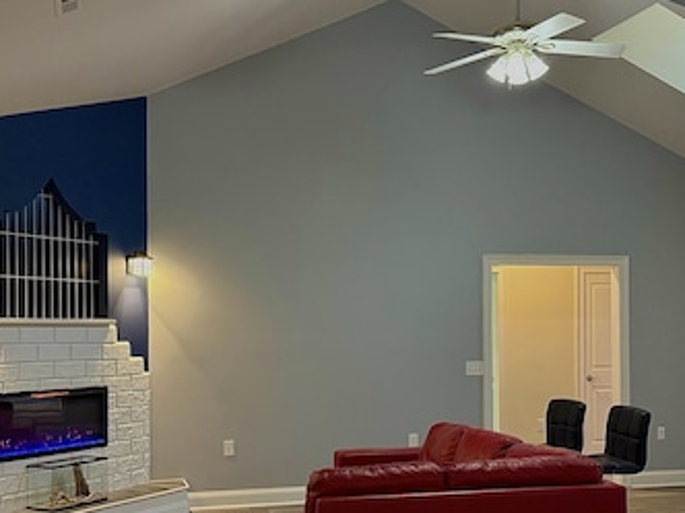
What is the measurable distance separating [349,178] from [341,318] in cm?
118

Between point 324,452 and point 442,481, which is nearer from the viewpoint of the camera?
point 442,481

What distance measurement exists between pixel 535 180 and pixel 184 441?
3797mm

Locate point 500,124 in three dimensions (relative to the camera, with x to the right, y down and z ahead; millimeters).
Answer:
(1383, -1147, 8260)

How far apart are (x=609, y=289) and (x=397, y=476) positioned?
626 centimetres

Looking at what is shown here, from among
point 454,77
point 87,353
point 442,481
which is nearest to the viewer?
point 442,481

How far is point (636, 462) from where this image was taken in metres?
6.41

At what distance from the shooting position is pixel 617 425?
670 centimetres

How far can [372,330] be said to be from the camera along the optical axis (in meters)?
7.79

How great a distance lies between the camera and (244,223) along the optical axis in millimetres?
7598

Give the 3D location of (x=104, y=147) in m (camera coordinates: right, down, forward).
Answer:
(-1.80, -0.82, 7.08)

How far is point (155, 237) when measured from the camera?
291 inches

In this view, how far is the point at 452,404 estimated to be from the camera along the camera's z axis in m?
7.89

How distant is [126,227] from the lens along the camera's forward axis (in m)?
7.19

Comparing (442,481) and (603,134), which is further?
(603,134)

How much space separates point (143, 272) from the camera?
7118 mm

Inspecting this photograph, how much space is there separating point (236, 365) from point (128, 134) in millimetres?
1998

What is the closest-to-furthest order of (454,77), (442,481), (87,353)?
(442,481) < (87,353) < (454,77)

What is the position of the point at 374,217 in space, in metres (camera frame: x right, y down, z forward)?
(0.27, -0.32, 7.88)

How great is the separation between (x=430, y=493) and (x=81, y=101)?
161 inches

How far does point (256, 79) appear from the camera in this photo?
25.3 feet

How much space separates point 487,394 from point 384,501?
3.89 m

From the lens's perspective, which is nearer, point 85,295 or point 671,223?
point 85,295
